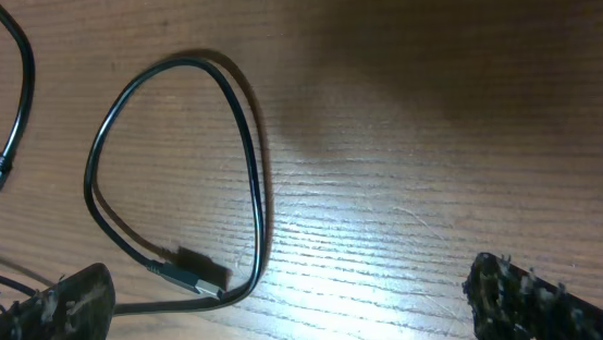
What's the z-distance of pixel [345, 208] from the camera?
16.2 centimetres

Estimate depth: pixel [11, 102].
19.7 centimetres

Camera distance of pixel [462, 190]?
14.9 centimetres

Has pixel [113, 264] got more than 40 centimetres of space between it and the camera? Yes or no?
No

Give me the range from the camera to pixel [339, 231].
16.4 centimetres

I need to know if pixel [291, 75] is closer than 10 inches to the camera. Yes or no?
Yes

